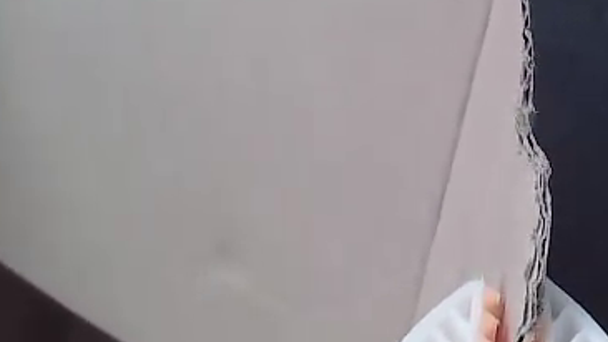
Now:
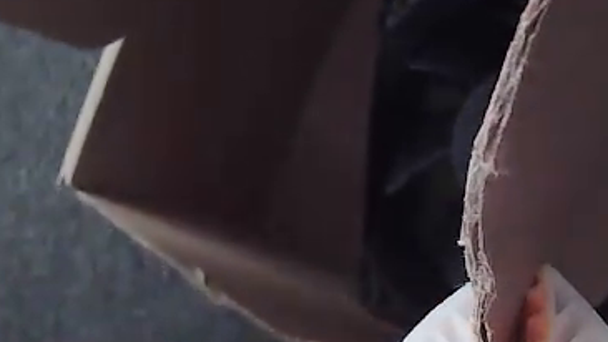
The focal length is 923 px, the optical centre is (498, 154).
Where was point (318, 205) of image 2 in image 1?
out of view
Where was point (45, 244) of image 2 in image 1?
out of view
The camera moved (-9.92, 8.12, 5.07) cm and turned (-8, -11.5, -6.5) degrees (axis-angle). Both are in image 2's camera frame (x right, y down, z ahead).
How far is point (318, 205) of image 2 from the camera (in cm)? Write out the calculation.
Same point in image 1: out of view, so can't triangulate
Estimated depth ≈ 30.1 cm
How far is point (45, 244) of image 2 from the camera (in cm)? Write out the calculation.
Same point in image 1: out of view, so can't triangulate
Estimated depth ≈ 34.3 cm
